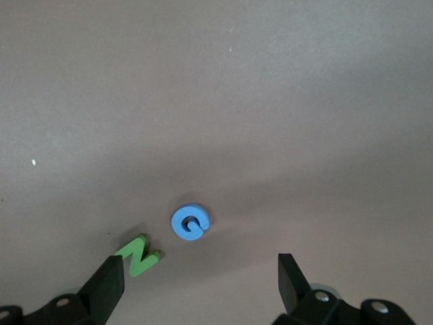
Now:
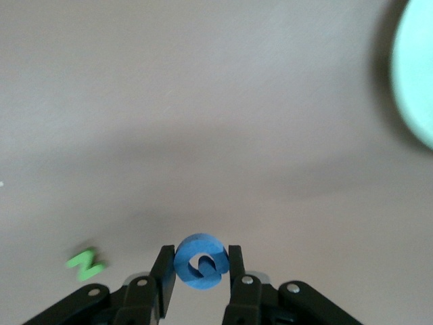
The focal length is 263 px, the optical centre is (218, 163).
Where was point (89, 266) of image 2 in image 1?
[142, 257]
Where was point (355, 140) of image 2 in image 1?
out of view
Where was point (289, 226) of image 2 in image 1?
[382, 191]
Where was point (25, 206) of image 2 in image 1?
[63, 188]
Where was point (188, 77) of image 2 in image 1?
[253, 12]
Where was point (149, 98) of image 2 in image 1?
[207, 42]
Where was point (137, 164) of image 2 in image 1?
[195, 126]
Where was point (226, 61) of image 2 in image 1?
out of view
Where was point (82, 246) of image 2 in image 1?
[131, 234]
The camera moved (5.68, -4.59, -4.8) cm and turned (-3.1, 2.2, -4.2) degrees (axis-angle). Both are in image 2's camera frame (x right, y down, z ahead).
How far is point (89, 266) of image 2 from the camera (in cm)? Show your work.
Match in image 1: (142, 257)
Lens distortion: small
With the camera's turn undone = (142, 257) rotated by (3.1, -2.2, 4.2) degrees = (126, 236)
Disparity in x = 126 − 89 = 37 px
Pixels from centre = 126 − 218 = -92 px
Depth = (focal length × move right − pixels from centre × move ahead) / disparity = (263 × 5.68 − (-92) × (-4.8)) / 37 = (1493.84 − 441.6) / 37 = 1052.24 / 37 = 28.4 cm
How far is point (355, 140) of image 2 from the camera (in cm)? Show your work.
Match in image 1: out of view, so can't triangulate
Depth by eye ≈ 26.3 cm
